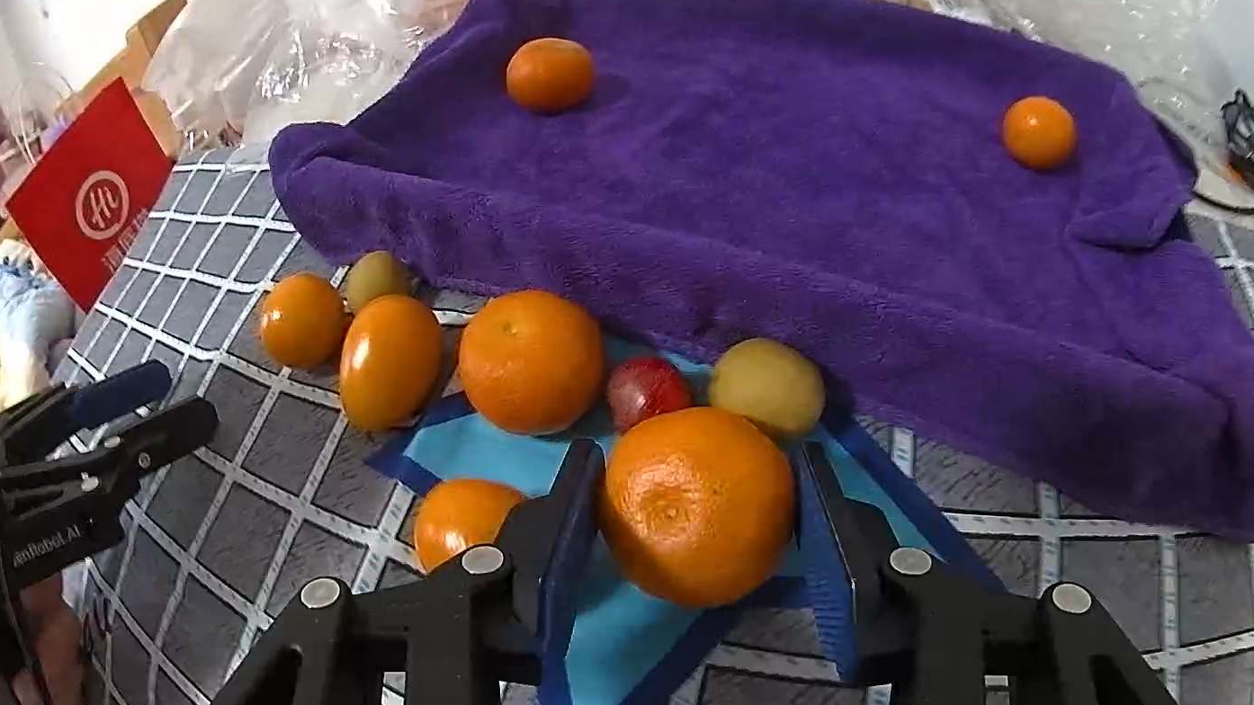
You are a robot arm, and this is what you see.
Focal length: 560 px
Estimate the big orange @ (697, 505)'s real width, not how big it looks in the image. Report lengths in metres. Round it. 0.04 metres
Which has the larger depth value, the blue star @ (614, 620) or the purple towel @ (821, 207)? the purple towel
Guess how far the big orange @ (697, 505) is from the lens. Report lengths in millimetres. 96 millimetres
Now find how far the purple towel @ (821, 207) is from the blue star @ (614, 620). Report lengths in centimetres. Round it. 14 centimetres
